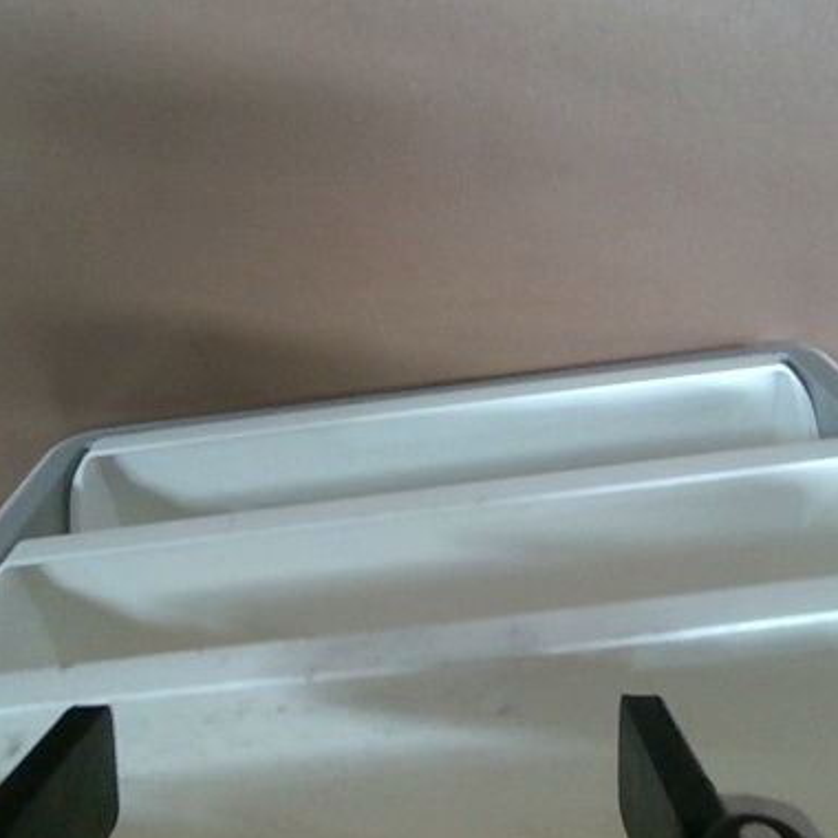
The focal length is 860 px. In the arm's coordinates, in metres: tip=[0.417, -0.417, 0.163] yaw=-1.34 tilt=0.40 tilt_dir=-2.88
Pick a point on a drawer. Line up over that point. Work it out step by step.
Drawer: pixel (442, 686)
Where the gripper would land: (374, 670)
Gap right in the image ≈ 0.014 m
Gap up in the image ≈ -0.003 m
Image right, in the arm's axes = (cos(yaw), sin(yaw)) = (cos(-1.34), sin(-1.34)) = (0.229, -0.973)
Image up, in the arm's axes = (-sin(yaw), cos(yaw)) = (0.973, 0.229)
Move = gap right × image right + gap up × image up = 0.014 × (0.229, -0.973) + (-0.003) × (0.973, 0.229) = (0.000, -0.014) m
New position = tip + move = (0.417, -0.417) + (0.000, -0.014) = (0.417, -0.431) m
Length of the move = √(0.000² + (-0.014)²) = 0.014 m
Lined up before the move (within 0.02 m)? 0.014 < 0.02, so yes
